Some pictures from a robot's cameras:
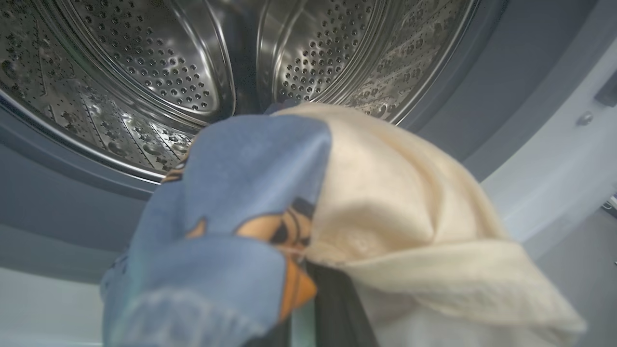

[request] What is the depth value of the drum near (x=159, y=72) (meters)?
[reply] 0.368 m
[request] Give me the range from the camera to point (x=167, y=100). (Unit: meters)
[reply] 0.390 m
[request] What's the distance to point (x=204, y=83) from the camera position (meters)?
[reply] 0.397 m
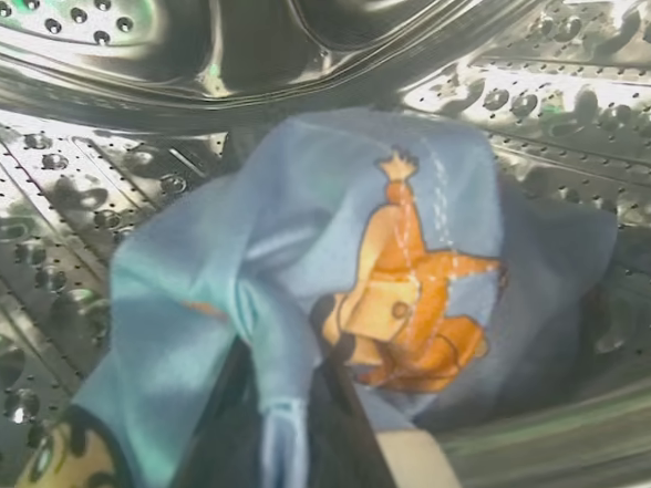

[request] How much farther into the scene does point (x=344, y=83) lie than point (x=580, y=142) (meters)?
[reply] 0.074 m
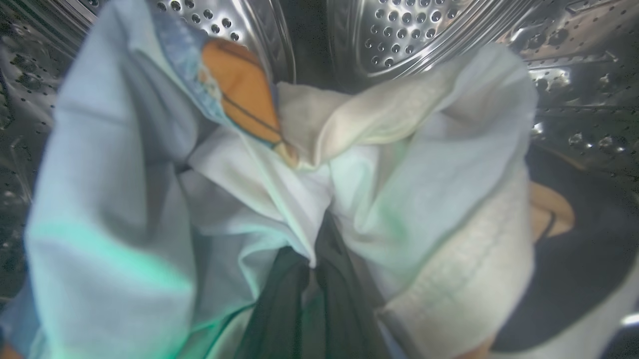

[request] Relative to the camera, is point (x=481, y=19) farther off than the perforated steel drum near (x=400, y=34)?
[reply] no
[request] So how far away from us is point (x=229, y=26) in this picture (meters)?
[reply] 0.232 m
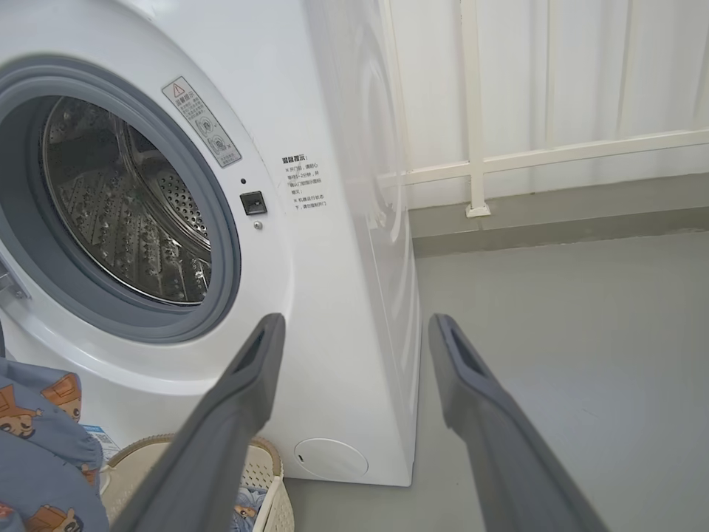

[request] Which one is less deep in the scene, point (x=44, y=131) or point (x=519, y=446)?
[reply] point (x=519, y=446)
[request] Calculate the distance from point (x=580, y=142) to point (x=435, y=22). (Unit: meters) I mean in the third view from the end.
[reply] 0.114 m
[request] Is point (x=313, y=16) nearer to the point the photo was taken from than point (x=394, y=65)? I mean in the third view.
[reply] yes
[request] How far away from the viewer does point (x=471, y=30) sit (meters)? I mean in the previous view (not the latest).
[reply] 0.236 m
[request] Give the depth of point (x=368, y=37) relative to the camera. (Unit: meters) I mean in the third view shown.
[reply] 0.263 m
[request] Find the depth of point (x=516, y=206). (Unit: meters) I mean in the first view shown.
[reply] 0.147 m
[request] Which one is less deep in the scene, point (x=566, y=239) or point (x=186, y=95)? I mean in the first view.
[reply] point (x=566, y=239)
